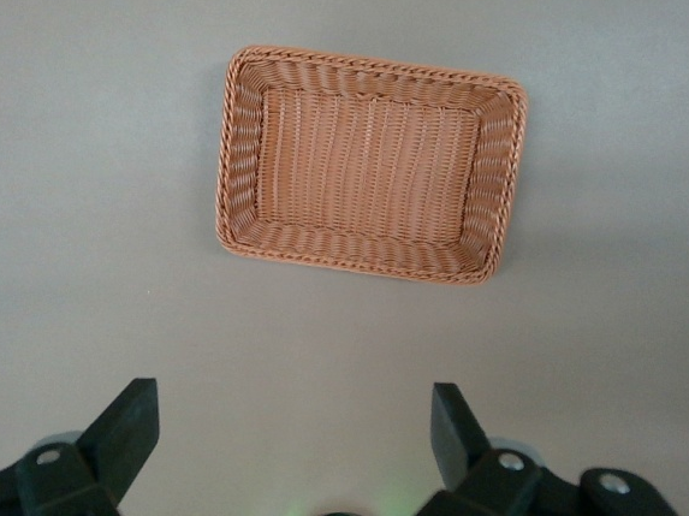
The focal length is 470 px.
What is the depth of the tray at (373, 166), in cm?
54.3
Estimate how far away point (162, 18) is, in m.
0.577
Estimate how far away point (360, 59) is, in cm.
52.2
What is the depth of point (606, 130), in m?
0.581
